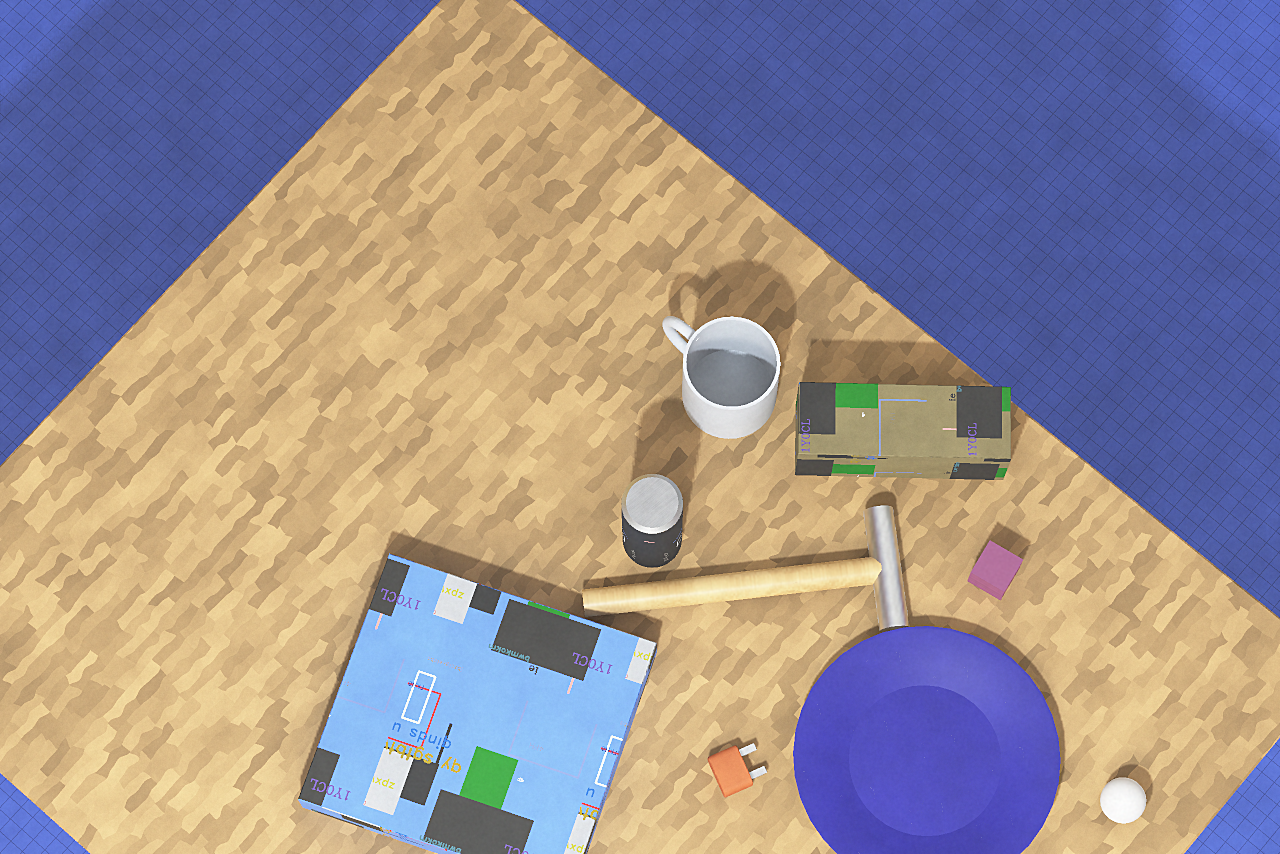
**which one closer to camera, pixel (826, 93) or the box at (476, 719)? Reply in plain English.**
That would be the box at (476, 719).

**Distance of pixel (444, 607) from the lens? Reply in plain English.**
Estimated at 3.00 meters.

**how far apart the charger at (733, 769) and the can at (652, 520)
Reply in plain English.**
approx 0.24 meters

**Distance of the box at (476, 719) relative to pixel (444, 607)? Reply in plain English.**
Roughly 0.10 meters in a straight line.

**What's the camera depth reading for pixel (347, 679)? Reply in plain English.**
Estimated at 2.98 meters.

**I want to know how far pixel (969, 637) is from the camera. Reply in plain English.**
3.01 meters or so.

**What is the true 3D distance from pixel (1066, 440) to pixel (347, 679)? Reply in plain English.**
About 1.24 meters apart.

